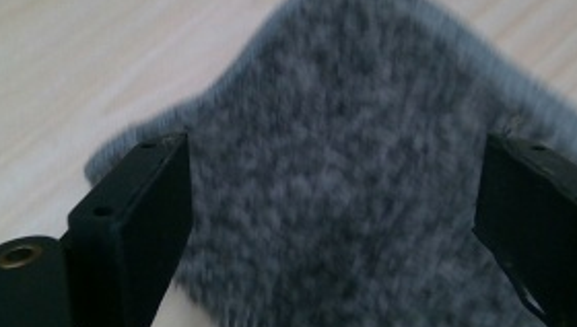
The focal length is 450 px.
* **the surface at (190, 317) distance from viewpoint:** 6 inches.
* **lens-to-surface at (200, 17) distance:** 7 inches.
* **Euclidean the surface at (450, 319)–the surface at (200, 17):** 6 inches.
* **depth of the surface at (351, 262):** 6 inches.
* **depth offset the surface at (11, 91) relative to the surface at (450, 319):** 1 inch.
* **depth at the surface at (196, 219):** 6 inches.
